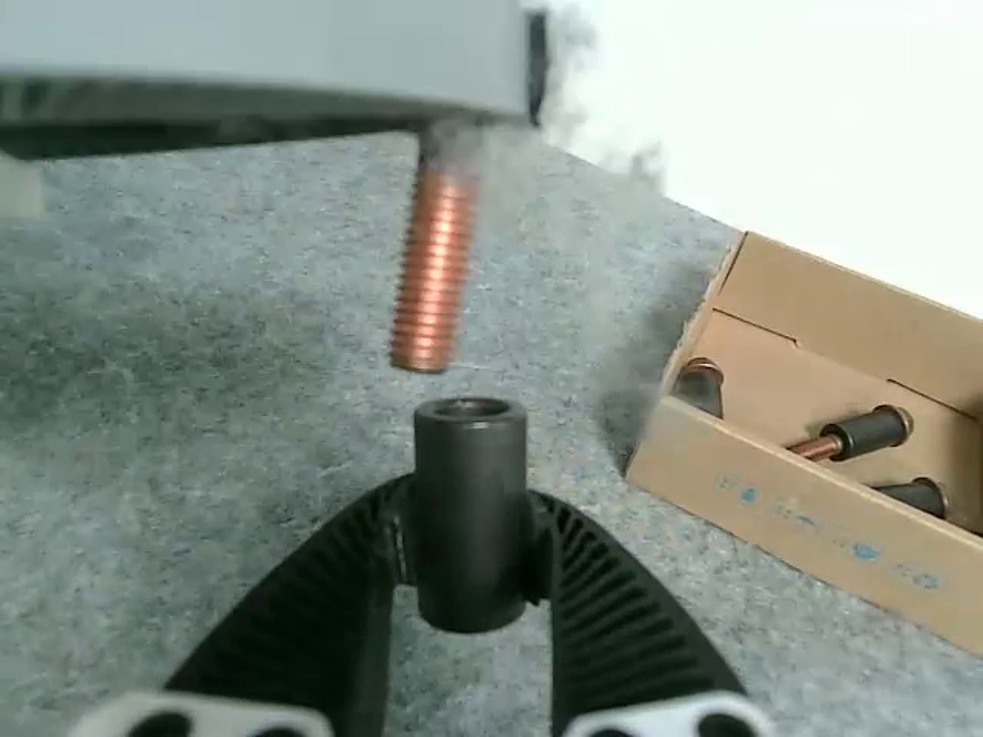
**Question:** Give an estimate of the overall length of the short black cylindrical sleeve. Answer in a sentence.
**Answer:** At its longest, the short black cylindrical sleeve measures roughly 0.040 m.

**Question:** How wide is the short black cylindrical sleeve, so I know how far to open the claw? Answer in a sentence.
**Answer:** The span of the short black cylindrical sleeve from edge to edge is 0.022 m.

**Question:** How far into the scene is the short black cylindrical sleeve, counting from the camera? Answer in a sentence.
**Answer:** Measured from the camera, the short black cylindrical sleeve is 0.112 m away.

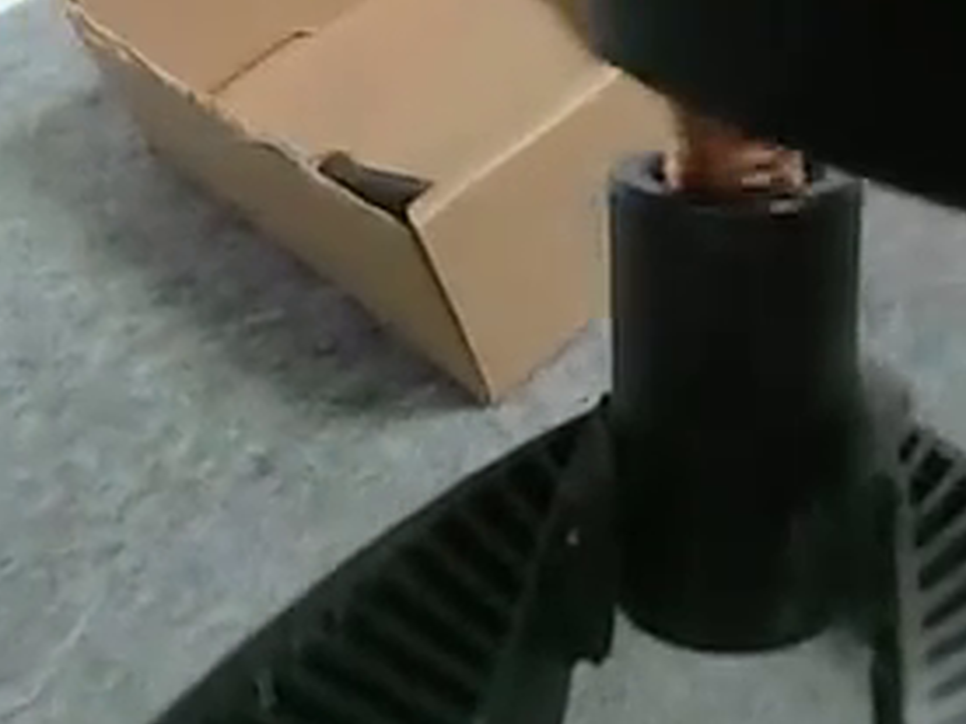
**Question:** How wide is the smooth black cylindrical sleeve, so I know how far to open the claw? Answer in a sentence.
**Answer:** The span of the smooth black cylindrical sleeve from edge to edge is 0.019 m.

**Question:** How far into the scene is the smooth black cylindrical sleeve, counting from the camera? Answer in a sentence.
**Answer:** Measured from the camera, the smooth black cylindrical sleeve is 0.111 m away.

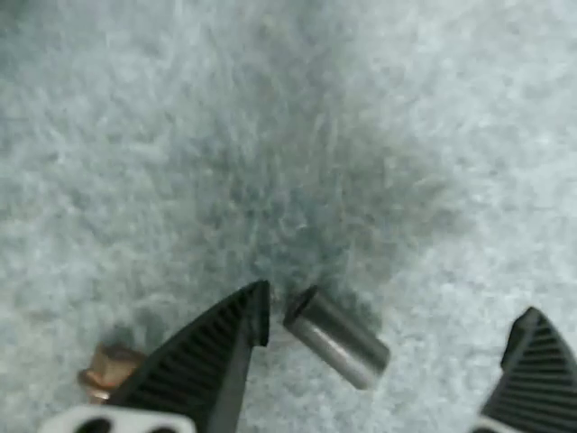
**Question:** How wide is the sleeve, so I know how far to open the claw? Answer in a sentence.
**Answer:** The span of the sleeve from edge to edge is 0.017 m.

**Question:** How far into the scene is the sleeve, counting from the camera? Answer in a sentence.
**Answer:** Measured from the camera, the sleeve is 0.129 m away.

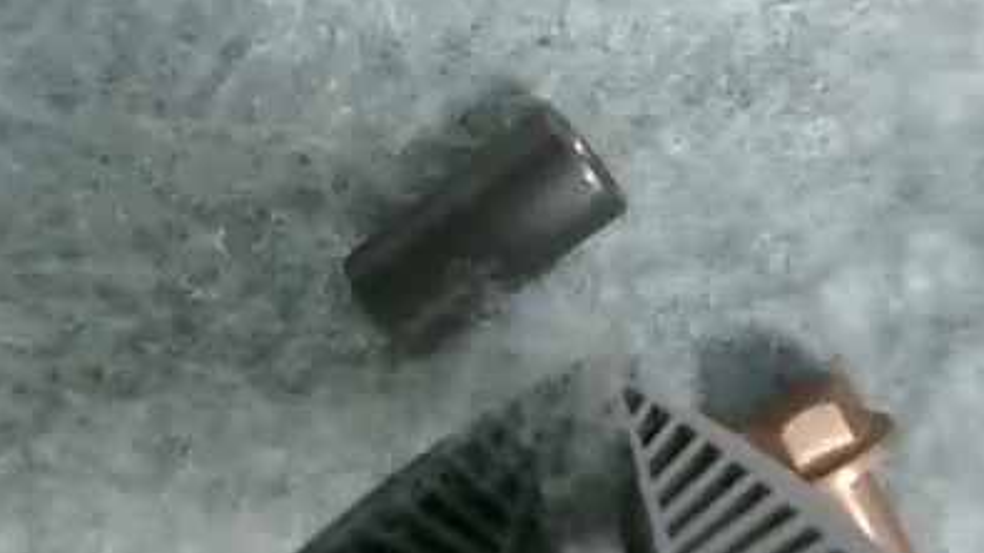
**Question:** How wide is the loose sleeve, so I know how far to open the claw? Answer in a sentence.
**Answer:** The span of the loose sleeve from edge to edge is 0.018 m.

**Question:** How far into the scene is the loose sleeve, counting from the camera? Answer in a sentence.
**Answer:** Measured from the camera, the loose sleeve is 0.139 m away.

